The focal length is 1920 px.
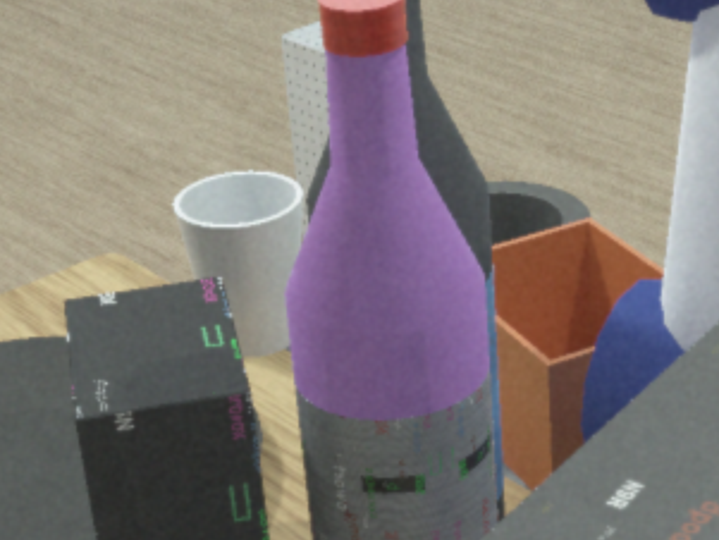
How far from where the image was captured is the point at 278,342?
1064mm

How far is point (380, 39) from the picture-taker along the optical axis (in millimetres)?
668

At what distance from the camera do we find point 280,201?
107.0 centimetres

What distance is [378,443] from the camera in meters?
0.716

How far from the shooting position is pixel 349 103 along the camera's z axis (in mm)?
680

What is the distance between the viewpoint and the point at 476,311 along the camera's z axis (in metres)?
0.713

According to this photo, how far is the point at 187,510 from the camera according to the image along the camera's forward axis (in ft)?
2.373

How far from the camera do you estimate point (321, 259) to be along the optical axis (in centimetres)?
70.3
